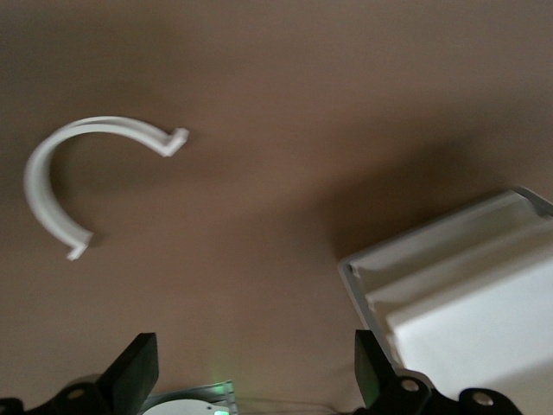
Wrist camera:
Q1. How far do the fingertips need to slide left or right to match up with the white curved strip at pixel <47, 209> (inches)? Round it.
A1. Left by 9 in

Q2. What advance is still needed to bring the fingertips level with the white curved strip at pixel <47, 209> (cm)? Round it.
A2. Approximately 19 cm

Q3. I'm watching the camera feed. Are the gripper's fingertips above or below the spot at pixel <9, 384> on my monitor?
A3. Above

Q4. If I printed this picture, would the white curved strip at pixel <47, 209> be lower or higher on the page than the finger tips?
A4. Higher

